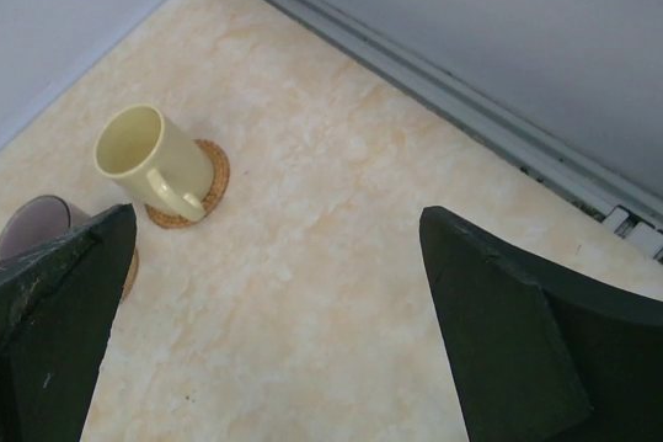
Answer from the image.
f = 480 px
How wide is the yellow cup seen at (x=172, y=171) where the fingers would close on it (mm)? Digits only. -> 76
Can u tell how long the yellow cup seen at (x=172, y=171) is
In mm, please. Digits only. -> 120
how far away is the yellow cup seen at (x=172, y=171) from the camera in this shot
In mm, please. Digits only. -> 454
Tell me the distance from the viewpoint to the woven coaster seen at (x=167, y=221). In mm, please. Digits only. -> 512
